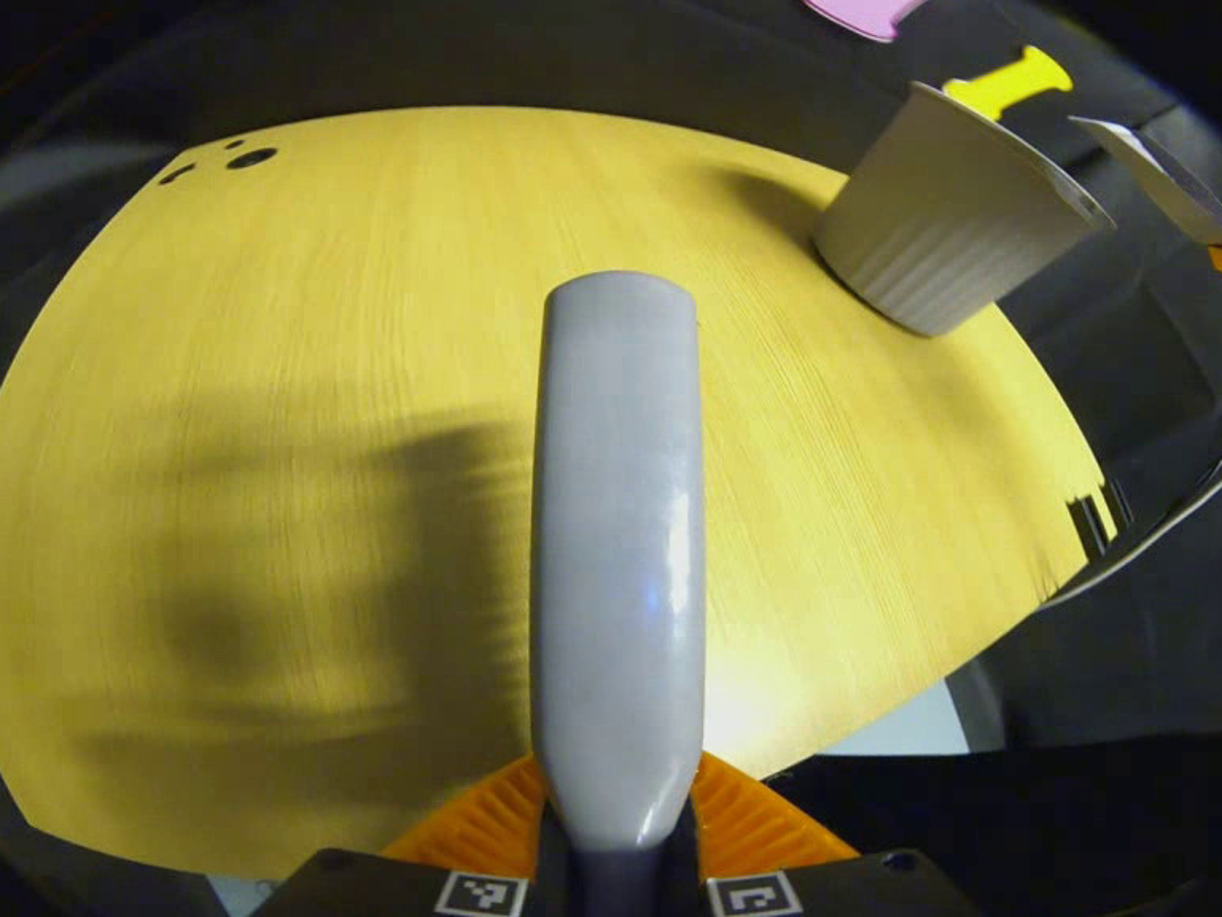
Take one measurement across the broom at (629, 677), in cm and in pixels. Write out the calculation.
True span ≈ 3.4 cm
Edges: (533, 677), (704, 677)
Span in pixels = 704 - 533 = 171 px
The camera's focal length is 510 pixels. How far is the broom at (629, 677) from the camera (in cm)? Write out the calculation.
Distance = focal length × true span / span in pixels = 510 × 3.4 / 171 = 10.1 cm
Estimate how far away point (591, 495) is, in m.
0.101
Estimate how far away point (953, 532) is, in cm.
28.0
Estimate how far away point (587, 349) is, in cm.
10.7
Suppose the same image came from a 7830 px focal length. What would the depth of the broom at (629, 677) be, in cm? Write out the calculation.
Distance = focal length × true span / span in pixels = 7830 × 3.4 / 171 = 155.7 cm
